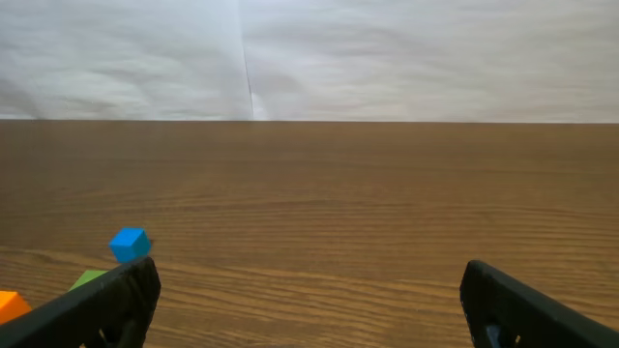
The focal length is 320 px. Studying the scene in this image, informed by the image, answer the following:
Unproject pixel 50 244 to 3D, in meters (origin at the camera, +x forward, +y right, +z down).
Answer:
(0.375, -0.307, 0.080)

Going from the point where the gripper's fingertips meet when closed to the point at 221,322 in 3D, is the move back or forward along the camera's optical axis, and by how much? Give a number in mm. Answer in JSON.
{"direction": "forward", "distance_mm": 174}

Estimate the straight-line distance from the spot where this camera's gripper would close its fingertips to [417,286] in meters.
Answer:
0.233

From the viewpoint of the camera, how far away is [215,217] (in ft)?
1.311

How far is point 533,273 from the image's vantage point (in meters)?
0.301

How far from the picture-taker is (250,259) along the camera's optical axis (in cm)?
33.8

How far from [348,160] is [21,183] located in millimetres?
519

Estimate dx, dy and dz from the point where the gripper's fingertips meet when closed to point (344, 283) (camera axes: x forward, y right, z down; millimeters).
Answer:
(205, 35, 72)

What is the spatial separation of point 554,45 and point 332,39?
0.356 metres

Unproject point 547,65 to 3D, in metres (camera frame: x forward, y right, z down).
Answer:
(0.518, 0.396, -0.185)

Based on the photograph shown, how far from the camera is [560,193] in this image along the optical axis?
401mm

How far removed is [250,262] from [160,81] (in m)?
0.487

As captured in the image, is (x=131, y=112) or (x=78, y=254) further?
(x=131, y=112)

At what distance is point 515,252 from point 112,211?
0.488m

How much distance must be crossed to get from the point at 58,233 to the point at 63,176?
0.162 meters

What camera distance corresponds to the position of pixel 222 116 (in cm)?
66.7

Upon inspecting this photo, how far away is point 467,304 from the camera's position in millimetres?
95

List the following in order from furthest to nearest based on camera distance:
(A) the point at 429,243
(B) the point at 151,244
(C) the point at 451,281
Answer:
(B) the point at 151,244 > (A) the point at 429,243 > (C) the point at 451,281

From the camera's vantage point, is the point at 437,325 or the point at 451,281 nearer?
the point at 437,325

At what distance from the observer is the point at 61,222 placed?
0.408 meters

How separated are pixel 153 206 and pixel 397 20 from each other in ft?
1.547

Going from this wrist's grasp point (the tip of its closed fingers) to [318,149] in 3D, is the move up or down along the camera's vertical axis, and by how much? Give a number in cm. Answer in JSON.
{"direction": "up", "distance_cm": 7.8}

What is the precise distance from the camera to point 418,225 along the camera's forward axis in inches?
14.43

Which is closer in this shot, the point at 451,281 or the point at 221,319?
the point at 221,319

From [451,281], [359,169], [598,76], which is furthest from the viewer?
[598,76]

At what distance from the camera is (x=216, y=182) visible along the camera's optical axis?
1.539 ft

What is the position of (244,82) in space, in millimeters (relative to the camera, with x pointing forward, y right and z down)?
(618, -125, -185)
